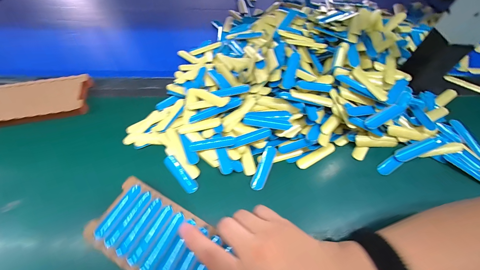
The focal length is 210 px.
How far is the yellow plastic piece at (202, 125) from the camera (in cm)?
29.3
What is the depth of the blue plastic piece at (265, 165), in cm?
27.3
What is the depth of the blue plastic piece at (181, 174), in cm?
27.0
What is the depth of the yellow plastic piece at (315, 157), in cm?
28.3
